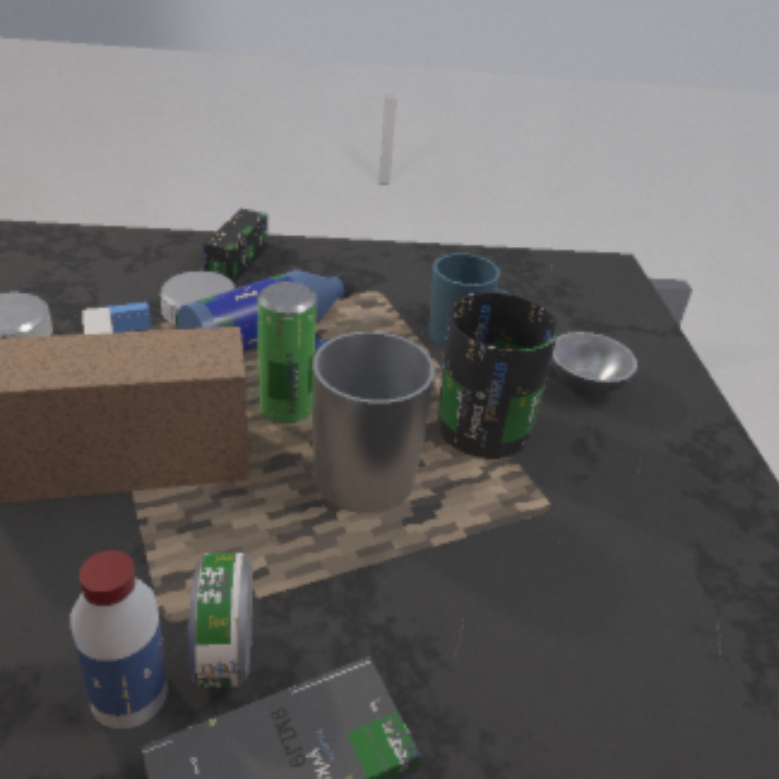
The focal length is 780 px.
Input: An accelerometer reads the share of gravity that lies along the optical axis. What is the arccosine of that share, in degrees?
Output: 53
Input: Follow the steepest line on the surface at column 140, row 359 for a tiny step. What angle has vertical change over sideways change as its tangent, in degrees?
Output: 0
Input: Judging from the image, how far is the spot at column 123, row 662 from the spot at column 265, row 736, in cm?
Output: 10.0
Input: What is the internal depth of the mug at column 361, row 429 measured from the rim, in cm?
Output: 12.3
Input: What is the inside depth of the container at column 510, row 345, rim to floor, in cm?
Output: 12.2
